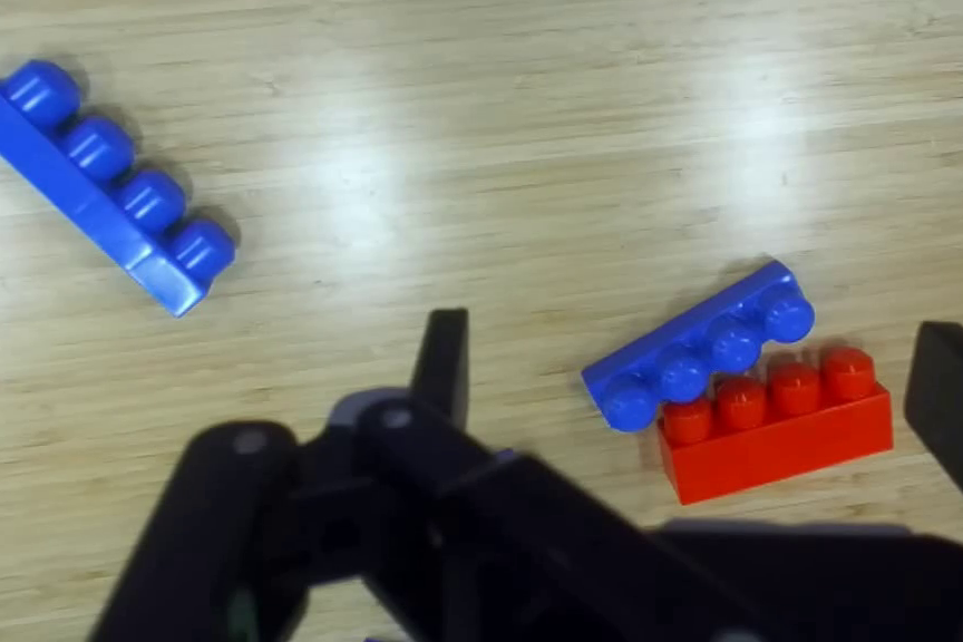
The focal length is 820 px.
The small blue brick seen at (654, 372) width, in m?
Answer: 0.035
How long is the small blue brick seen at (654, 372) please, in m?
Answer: 0.123
